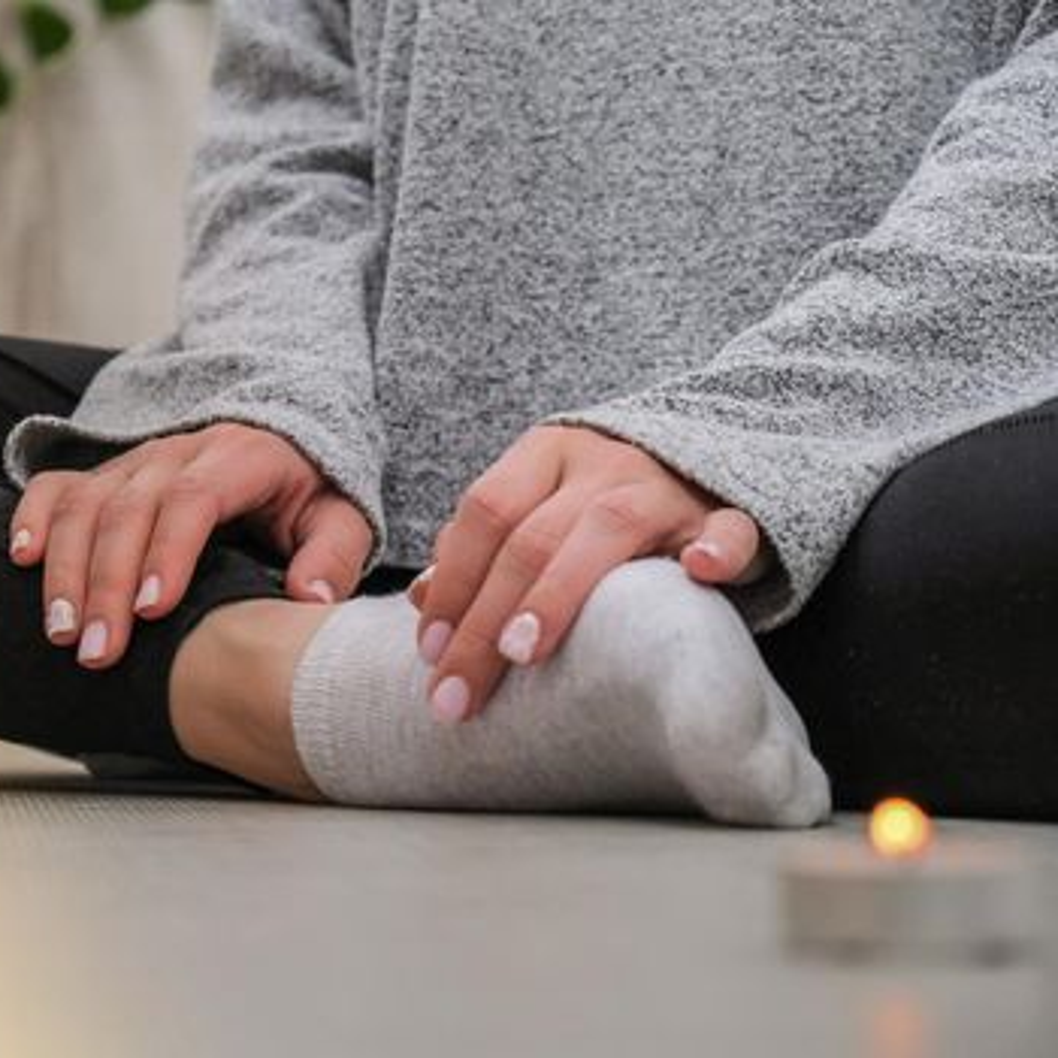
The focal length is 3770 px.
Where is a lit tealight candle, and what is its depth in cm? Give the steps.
Pixel: (905, 893)
Endpoints: (784, 887), (1026, 899)
Size in the image = √((1026 − 784)² + (899 − 887)²) = 242 px
Actual size ≈ 4.2 cm
Distance from the camera = focal length × actual size / size in the image = 3770 × 4.2 / 242 = 65.4 cm
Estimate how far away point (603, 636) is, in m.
0.94
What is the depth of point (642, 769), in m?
0.96
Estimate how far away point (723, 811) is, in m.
0.94
